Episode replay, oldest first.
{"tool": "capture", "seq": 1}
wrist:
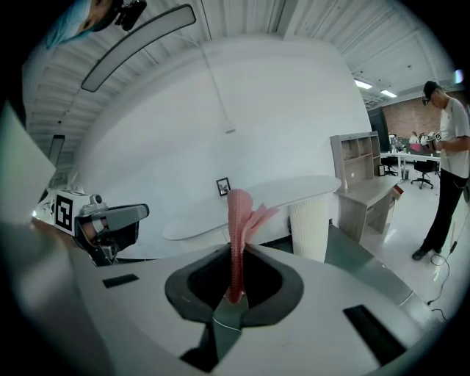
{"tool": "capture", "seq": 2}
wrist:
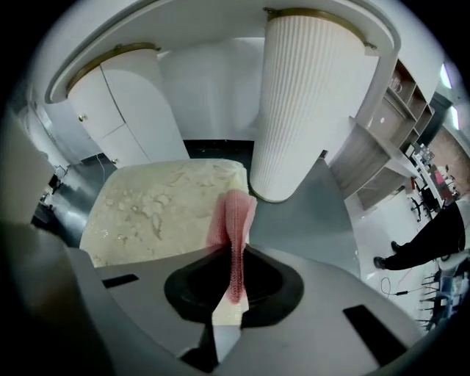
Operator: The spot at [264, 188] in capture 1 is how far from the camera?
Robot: It's 86.9 cm away.
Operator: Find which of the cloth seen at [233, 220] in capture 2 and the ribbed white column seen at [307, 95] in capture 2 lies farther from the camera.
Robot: The ribbed white column is more distant.
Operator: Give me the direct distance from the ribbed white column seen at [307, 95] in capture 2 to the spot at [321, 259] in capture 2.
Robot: Estimated: 67.6 cm.
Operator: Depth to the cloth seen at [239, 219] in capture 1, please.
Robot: 10.3 cm or so.
